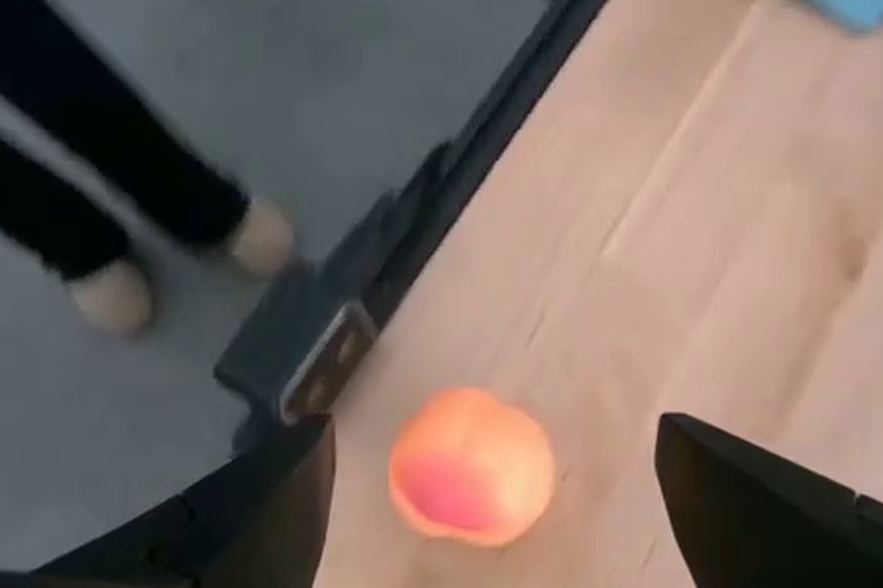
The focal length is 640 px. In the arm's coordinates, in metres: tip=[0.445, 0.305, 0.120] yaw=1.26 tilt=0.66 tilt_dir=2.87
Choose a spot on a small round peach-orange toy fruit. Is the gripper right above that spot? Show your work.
Small round peach-orange toy fruit: pixel (471, 455)
Going straight down, the gripper lands at: (488, 476)
Offset right in the image ≈ -0.004 m
Offset up in the image ≈ 0.006 m
Image right, in the arm's axes = (cos(yaw), sin(yaw)) = (cos(1.26), sin(1.26)) = (0.306, 0.952)
Image up, in the arm's axes = (-sin(yaw), cos(yaw)) = (-0.952, 0.306)
Move = offset right × image right + offset up × image up = -0.004 × (0.306, 0.952) + 0.006 × (-0.952, 0.306) = (-0.007, -0.002) m
Goal = tip + move = (0.445, 0.305) + (-0.007, -0.002) = (0.438, 0.303) m
Length of the move = √((-0.007)² + (-0.002)²) = 0.007 m
Lined up (within 0.02 m)? 0.007 < 0.02, so yes
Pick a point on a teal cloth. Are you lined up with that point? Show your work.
Teal cloth: pixel (864, 4)
Going straight down, the gripper lands at: (488, 476)
Offset right in the image ≈ 0.171 m
Offset up in the image ≈ 0.208 m
Image right, in the arm's axes = (cos(yaw), sin(yaw)) = (cos(1.26), sin(1.26)) = (0.306, 0.952)
Image up, in the arm's axes = (-sin(yaw), cos(yaw)) = (-0.952, 0.306)
Move = offset right × image right + offset up × image up = 0.171 × (0.306, 0.952) + 0.208 × (-0.952, 0.306) = (-0.146, 0.226) m
Goal = tip + move = (0.445, 0.305) + (-0.146, 0.226) = (0.299, 0.531) m
Length of the move = √((-0.146)² + 0.226²) = 0.269 m
Lined up (within 0.02 m)? 0.269 ≥ 0.02, so no
